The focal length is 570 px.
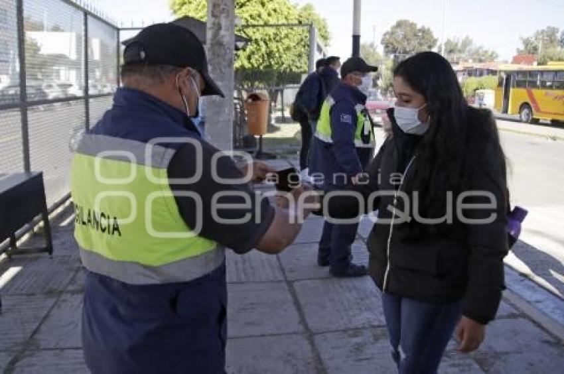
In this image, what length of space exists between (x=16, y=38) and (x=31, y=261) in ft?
7.26

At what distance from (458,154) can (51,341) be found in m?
3.02

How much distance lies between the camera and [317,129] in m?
5.23

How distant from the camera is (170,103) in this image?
1.76 metres

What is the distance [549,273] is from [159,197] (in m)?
4.90

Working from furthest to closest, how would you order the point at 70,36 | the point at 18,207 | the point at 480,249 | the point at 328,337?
1. the point at 70,36
2. the point at 18,207
3. the point at 328,337
4. the point at 480,249

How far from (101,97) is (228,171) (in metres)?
8.84

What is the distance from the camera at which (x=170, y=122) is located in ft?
5.62

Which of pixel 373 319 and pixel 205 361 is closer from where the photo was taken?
pixel 205 361

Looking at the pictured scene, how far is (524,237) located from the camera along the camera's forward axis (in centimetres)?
679

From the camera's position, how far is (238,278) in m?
5.11

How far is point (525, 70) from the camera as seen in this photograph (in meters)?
27.3

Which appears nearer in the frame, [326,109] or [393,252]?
[393,252]

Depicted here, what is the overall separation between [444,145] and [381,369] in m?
1.86

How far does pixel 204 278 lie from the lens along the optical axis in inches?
70.1

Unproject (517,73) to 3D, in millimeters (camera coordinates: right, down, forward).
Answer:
(11620, -5589, 28328)

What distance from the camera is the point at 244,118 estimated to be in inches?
512

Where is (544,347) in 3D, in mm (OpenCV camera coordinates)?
(1747, 1066, 3816)

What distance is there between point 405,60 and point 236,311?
2.66 metres

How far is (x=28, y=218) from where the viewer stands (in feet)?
17.1

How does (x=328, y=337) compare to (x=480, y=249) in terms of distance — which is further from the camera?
(x=328, y=337)

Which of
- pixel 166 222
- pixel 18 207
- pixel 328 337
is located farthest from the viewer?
pixel 18 207

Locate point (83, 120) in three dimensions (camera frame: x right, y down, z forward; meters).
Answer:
(-3.00, -1.01, 8.65)
